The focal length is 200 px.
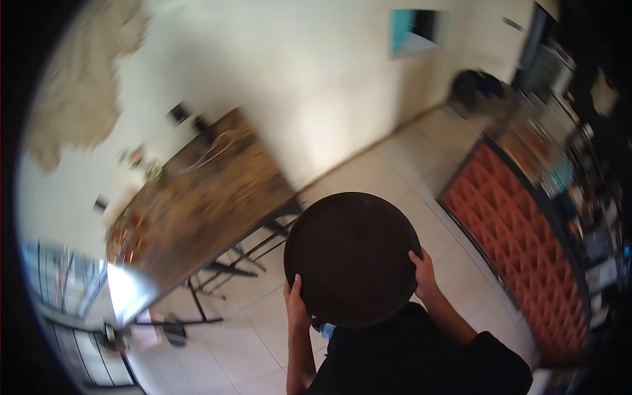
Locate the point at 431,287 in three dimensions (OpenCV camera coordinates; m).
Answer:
(0.248, 0.214, 0.410)

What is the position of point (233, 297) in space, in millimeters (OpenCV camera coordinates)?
(-820, 847, 1448)

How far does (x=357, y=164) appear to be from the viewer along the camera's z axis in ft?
6.26

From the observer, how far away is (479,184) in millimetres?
1087

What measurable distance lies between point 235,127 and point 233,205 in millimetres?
382

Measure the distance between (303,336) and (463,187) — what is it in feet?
4.60

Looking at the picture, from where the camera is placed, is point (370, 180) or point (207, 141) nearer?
point (207, 141)

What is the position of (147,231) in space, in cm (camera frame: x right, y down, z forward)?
(-76.9, 13.8, 58.7)

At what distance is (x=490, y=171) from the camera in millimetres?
941

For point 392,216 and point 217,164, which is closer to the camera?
point 392,216

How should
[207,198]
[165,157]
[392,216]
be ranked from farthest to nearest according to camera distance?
[165,157] → [207,198] → [392,216]

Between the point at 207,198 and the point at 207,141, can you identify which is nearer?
the point at 207,198

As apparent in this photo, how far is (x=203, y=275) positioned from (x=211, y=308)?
0.34 metres

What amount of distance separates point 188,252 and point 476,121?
2.69 metres

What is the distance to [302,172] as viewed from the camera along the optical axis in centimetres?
165.4

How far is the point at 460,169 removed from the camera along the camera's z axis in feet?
3.92

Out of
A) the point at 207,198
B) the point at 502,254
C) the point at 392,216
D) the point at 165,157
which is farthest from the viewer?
the point at 502,254

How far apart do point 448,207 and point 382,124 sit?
0.93 m

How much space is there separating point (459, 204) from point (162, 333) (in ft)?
9.87

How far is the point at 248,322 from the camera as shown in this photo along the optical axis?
4.419 ft

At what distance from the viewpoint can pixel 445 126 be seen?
6.553 ft

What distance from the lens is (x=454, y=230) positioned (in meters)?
1.45

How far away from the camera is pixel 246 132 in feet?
2.49
